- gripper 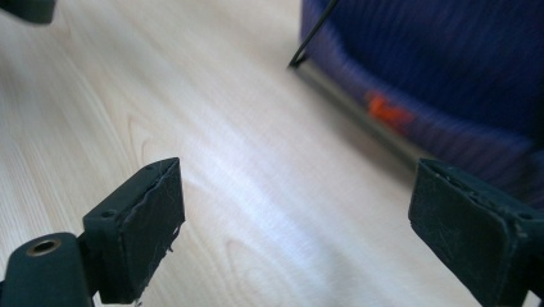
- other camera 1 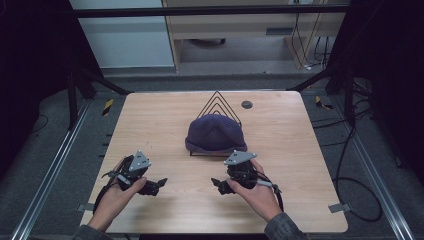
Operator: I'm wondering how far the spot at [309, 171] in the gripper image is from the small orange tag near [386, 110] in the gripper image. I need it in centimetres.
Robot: Roughly 6.1 centimeters in a straight line.
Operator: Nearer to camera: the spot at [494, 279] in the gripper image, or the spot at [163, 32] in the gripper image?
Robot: It's the spot at [494, 279] in the gripper image.
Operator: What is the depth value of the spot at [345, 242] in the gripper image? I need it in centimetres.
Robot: 16.2 centimeters from the camera.
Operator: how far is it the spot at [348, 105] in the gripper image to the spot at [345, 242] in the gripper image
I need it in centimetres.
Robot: It's about 10.6 centimeters.
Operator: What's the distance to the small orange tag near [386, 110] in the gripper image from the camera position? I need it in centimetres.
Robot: It's about 16.7 centimeters away.
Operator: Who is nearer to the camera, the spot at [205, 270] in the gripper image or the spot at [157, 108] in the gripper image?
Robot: The spot at [205, 270] in the gripper image is closer.
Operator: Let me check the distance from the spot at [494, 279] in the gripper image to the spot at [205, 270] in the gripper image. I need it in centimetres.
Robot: Around 13.2 centimeters, point to point.
